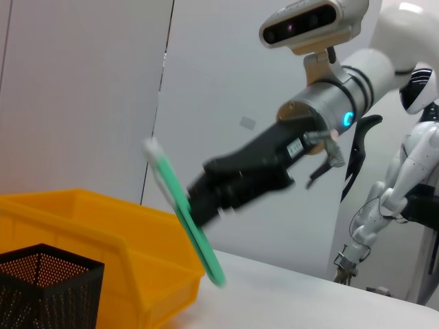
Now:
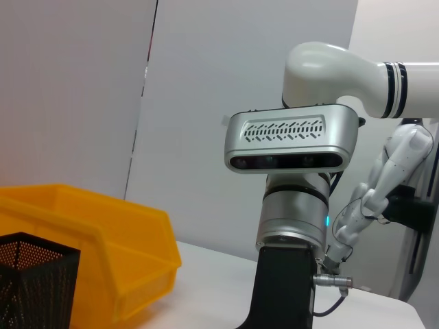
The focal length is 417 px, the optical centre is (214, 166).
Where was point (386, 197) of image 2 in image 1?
[405, 196]
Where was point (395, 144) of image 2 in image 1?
[414, 142]
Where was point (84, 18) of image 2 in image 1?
[100, 18]
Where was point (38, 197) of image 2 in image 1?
[57, 204]
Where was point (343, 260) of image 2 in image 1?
[360, 260]
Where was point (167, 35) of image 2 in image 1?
[183, 35]
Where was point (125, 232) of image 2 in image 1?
[146, 239]
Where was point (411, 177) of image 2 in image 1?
[430, 176]
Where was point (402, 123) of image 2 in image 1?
[420, 120]
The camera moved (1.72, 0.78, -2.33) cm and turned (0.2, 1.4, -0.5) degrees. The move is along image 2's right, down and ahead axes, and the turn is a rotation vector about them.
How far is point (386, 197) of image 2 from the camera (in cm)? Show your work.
Match in image 1: (405, 196)
Lens distortion: small
Without the rotation = (405, 196) rotated by (-0.2, -1.4, 0.5) degrees = (393, 199)
Shift in x = 393 - 386 = 7 px, too small to triangulate
Depth by eye ≈ 196.9 cm
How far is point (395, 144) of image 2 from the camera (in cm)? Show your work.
Match in image 1: (414, 142)
Lens distortion: small
Without the rotation = (414, 142) rotated by (-0.2, -1.4, 0.5) degrees = (402, 145)
Shift in x = 402 - 395 = 7 px, too small to triangulate
Depth by eye ≈ 200.5 cm
